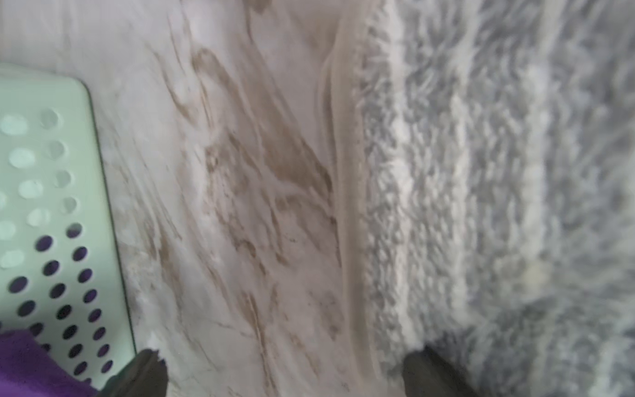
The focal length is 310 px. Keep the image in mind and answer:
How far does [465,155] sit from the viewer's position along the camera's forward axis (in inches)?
3.15

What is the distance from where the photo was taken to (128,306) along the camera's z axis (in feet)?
0.668

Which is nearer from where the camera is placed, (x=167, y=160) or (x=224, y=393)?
(x=167, y=160)

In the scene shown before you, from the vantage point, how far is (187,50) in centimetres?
11.0

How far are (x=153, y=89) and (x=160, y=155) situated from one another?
2.8 cm

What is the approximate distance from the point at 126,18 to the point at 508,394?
183 millimetres

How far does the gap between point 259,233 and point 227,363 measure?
8.6 centimetres

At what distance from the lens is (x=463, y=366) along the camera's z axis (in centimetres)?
10.1

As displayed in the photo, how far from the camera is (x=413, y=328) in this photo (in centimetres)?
10.4

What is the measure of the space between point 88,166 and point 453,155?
171 mm

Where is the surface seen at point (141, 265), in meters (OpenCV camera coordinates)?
(-0.107, 0.038, 0.178)

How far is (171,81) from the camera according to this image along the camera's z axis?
4.68 inches

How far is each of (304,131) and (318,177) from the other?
0.049 feet

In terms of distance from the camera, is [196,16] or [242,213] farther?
[242,213]

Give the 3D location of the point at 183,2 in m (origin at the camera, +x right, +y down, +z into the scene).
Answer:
(-0.048, -0.066, 0.104)

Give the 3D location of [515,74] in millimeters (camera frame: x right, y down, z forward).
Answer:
(42, -25, 69)

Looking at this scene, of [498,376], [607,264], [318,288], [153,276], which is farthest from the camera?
[153,276]

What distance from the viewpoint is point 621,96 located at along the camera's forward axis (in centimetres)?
6.5

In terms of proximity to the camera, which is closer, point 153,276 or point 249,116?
point 249,116

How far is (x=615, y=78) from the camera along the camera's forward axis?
0.064m

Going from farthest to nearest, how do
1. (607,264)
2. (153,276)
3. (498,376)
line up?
1. (153,276)
2. (498,376)
3. (607,264)

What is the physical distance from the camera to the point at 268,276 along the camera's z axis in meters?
0.130

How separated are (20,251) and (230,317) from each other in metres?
0.102
